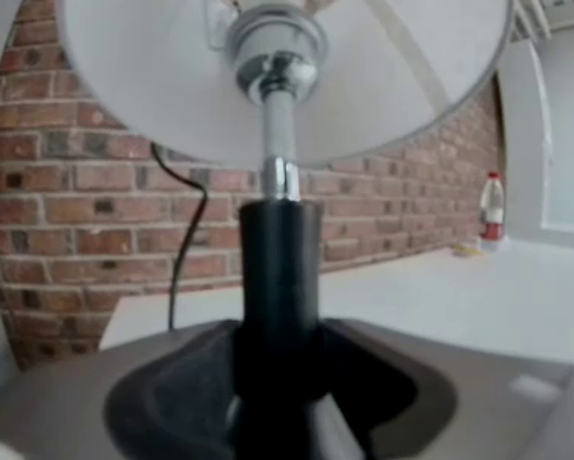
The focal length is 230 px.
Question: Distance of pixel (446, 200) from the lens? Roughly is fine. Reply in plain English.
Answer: From where the picture was taken, pixel (446, 200) is about 82 cm away.

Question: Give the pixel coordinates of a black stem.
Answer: (280, 266)

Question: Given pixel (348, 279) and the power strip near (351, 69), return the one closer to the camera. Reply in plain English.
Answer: I can't tell, because I don't see any power strip.

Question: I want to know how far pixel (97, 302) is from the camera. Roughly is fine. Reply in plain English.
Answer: In this image, the depth of pixel (97, 302) is roughly 35 cm.

